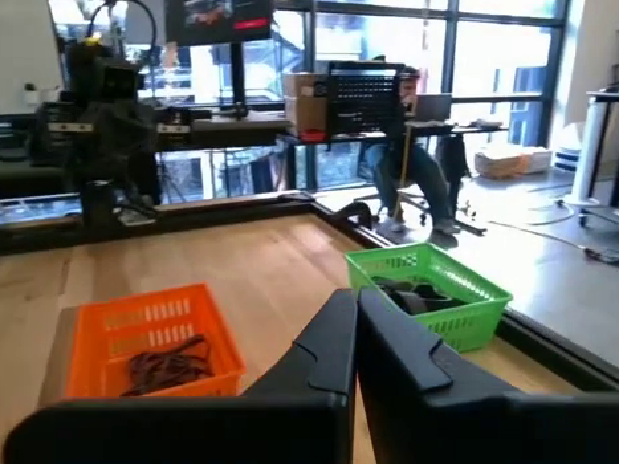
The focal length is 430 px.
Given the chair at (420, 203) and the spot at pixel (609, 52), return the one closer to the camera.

the chair at (420, 203)

